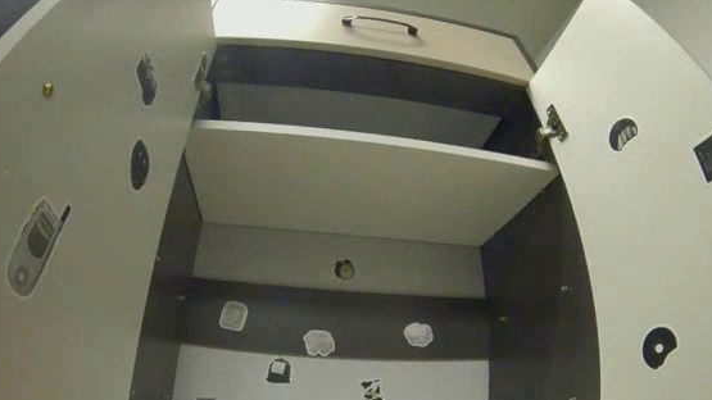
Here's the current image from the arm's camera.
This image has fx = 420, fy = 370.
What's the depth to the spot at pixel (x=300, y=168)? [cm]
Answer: Close to 51.5 cm.
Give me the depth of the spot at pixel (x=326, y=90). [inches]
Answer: 23.5 in or so.
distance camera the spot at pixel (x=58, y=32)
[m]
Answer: 0.144 m.
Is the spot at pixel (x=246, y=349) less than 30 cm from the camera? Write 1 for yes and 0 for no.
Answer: 0
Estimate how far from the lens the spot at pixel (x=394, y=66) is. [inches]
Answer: Approximately 22.0 in.
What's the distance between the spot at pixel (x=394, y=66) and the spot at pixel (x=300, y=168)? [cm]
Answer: Estimated: 22.0 cm.
